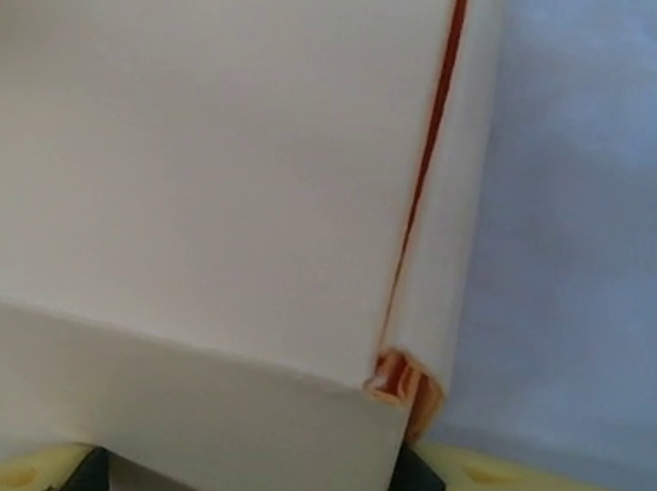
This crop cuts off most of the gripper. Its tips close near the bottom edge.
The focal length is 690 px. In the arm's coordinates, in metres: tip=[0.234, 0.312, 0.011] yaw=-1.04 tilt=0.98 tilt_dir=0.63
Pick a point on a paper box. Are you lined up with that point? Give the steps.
Paper box: at (121, 181)
Spot straight below the gripper: (252, 475)
Error right in the picture ≈ -0.011 m
Error up in the picture ≈ 0.027 m
Picture right, in the arm's axes = (cos(yaw), sin(yaw)) = (cos(-1.04), sin(-1.04)) = (0.506, -0.862)
Picture up, in the arm's axes = (-sin(yaw), cos(yaw)) = (0.862, 0.506)
Move = error right · picture right + error up · picture up = -0.011 · (0.506, -0.862) + 0.027 · (0.862, 0.506) = (0.018, 0.023) m
Goal = tip + move = (0.234, 0.312) + (0.018, 0.023) = (0.252, 0.335) m
Distance to move = √(0.018² + 0.023²) = 0.029 m
Lined up (within 0.02 m)? 0.029 ≥ 0.02, so no
